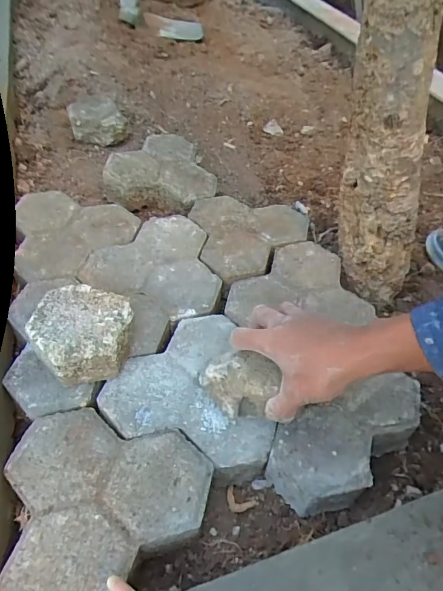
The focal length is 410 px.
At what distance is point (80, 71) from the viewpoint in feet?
3.679

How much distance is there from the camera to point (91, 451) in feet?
1.344

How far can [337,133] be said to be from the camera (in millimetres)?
1026

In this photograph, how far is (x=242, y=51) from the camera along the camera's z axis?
1.356 m

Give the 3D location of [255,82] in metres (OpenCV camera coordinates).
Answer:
(0.098, -0.618, 1.205)

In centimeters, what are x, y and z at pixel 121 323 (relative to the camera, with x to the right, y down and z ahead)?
(-10.8, 3.0, 44.6)

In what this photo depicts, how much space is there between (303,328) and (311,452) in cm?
14.0

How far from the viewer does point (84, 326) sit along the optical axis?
17.21 inches

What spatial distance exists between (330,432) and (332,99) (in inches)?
39.04

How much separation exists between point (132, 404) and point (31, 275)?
250 mm

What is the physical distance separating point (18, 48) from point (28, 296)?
1020 millimetres

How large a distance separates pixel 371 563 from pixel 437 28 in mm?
513

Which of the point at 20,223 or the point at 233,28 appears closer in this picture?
the point at 20,223

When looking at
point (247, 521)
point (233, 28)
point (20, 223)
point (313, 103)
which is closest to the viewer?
point (247, 521)

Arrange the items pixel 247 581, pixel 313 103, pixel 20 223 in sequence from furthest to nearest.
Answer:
pixel 313 103 > pixel 20 223 > pixel 247 581

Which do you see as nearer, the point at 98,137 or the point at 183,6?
the point at 98,137

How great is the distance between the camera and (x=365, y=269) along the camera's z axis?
60.1cm

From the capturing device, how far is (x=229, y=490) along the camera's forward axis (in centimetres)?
44.7

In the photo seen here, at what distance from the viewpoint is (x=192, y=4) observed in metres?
1.562

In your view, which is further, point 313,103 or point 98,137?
point 313,103

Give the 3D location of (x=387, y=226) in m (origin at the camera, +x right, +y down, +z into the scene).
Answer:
(0.221, -0.092, 0.553)

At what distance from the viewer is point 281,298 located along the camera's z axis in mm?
565

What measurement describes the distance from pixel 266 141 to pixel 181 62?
48.7 centimetres
